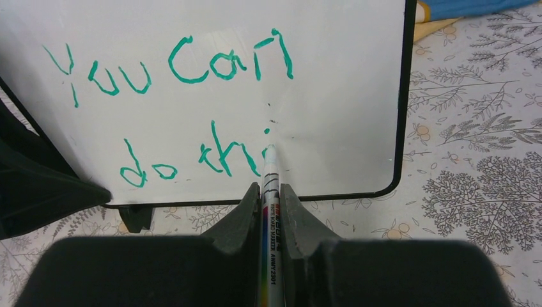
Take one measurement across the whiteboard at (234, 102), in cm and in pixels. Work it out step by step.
Actual size ≈ 30.4 cm
Edge pixels: (20, 102), (403, 102)
Size in the image = 403 - 20 = 383 px
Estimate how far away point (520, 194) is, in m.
0.227
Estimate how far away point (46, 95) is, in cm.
22.3
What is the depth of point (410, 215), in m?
0.241
